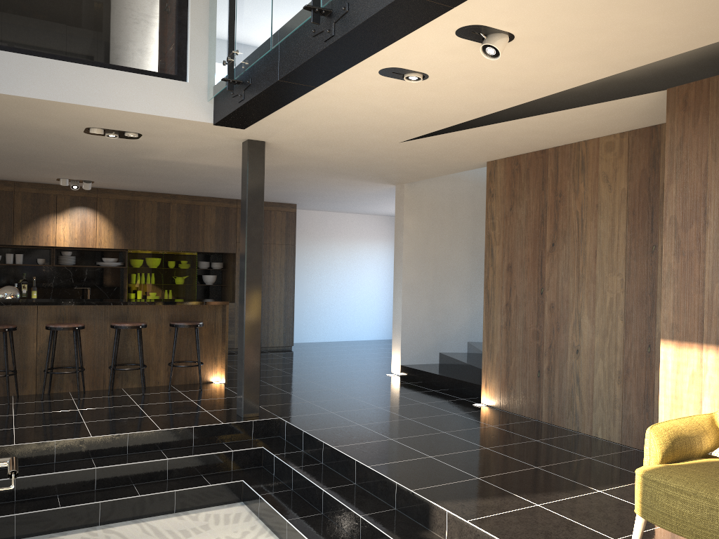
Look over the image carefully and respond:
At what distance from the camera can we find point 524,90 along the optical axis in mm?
4260

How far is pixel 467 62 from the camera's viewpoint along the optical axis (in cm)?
371

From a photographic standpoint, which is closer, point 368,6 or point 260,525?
point 368,6

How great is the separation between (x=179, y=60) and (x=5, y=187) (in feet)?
17.8

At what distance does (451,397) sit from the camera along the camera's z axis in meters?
7.26

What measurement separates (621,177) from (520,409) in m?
2.51

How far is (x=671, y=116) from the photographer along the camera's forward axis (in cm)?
411

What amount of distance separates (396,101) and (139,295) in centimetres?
741

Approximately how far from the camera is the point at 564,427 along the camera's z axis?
5.88 metres

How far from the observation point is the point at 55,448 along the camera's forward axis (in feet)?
16.7

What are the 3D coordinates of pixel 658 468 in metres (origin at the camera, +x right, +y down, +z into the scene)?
(1.45, 0.93, 3.03)

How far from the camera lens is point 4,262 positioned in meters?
9.95

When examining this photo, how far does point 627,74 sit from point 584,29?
1895mm

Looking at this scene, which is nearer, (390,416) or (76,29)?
(390,416)

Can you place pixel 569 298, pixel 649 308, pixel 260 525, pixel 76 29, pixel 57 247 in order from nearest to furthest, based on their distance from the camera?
pixel 260 525
pixel 649 308
pixel 569 298
pixel 57 247
pixel 76 29

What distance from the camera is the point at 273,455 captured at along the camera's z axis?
5445mm

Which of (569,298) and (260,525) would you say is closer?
(260,525)

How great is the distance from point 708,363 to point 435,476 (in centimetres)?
192

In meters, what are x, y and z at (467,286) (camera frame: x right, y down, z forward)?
(1.56, 0.13, 8.98)

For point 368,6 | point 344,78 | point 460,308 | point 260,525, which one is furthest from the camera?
point 460,308

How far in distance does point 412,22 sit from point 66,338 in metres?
5.69

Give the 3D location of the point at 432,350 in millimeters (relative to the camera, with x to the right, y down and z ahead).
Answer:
(1040, 1039, 8911)

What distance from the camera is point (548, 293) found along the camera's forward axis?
6.10 m
